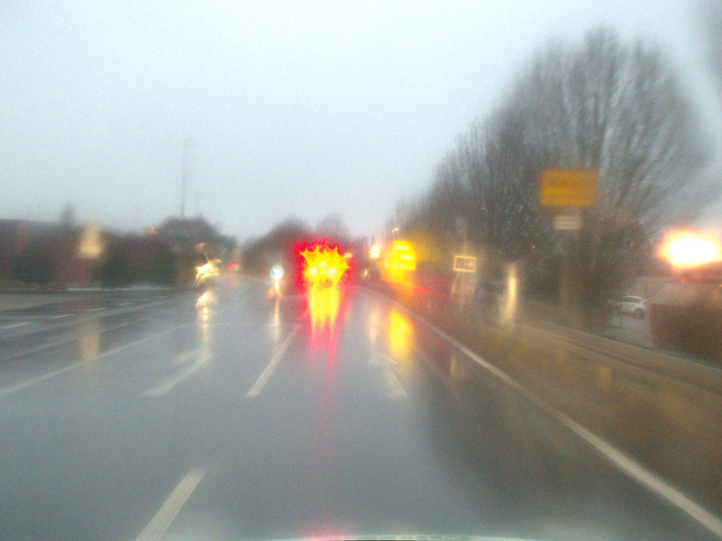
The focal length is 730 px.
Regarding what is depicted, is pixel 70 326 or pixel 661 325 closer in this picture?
pixel 661 325

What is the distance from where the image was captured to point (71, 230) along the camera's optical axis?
114ft

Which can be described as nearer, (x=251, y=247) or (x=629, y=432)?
(x=629, y=432)

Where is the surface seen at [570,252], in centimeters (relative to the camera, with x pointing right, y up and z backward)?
(586, 49, -2023)

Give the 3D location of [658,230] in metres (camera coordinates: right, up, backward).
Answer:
(7.80, 1.01, -18.94)

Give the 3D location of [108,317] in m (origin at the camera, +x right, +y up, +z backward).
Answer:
(-12.55, -2.23, -36.52)

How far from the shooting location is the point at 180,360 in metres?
11.8

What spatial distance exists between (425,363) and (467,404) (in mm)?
21956

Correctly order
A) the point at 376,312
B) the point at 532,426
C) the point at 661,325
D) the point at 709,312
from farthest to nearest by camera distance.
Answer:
the point at 376,312
the point at 661,325
the point at 709,312
the point at 532,426

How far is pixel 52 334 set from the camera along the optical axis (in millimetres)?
34436

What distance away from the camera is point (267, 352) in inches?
1303

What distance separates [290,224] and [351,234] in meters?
20.5

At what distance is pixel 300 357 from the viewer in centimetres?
3338

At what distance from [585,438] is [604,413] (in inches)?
41.9

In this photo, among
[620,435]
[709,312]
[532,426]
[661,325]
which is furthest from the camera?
[661,325]

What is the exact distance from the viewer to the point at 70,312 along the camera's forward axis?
115ft

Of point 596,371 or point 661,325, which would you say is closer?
point 596,371

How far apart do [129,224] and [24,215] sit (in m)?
4.60

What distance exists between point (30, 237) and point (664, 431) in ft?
105

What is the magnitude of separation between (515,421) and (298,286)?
26.5 m

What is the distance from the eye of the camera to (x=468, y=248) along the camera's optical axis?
962 inches

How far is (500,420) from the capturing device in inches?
500

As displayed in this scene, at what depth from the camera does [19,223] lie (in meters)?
33.1
